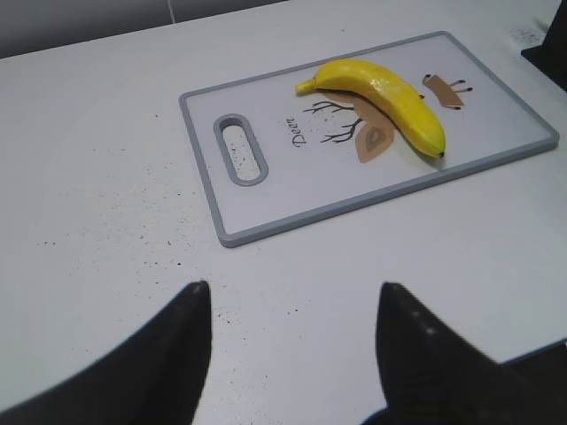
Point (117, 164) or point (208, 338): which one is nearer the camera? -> Point (208, 338).
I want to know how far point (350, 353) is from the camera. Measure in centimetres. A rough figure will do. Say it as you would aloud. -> Thirty-three centimetres.
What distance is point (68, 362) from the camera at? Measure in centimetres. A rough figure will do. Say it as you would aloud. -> Thirty-four centimetres.
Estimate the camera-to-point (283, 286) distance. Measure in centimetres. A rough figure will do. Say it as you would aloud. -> Thirty-seven centimetres.
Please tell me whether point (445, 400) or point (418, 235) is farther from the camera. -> Point (418, 235).
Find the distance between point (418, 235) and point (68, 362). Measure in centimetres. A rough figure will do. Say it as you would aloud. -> Thirty-one centimetres.
